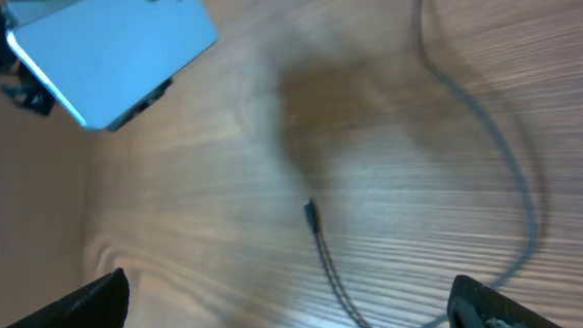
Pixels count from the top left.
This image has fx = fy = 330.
Input: farther from camera: pixel (482, 245) or pixel (391, 0)?
Output: That would be pixel (391, 0).
Input: I'd like to know how much farther pixel (153, 215) is than pixel (253, 197) from where the camera is. A rough figure will do.
Output: by 175 mm
Input: what depth is pixel (261, 114) at
A rough figure will do.
Output: Estimated at 454 mm.
Input: If you stretched a string from pixel (153, 215) straight to pixel (482, 245), how long would it be? A rough figure will do.
Output: ~548 mm
Input: Estimate the distance from the camera to pixel (540, 304). A rough figure will do.
Output: It's about 242 mm away.
Input: How far is pixel (540, 304) away from pixel (253, 197)? A rough figure will do.
Output: My estimate is 318 mm.
Input: Tell me how far into the scene pixel (516, 45) sits, measured from the camera. A rough figure will do.
Output: Roughly 267 mm.
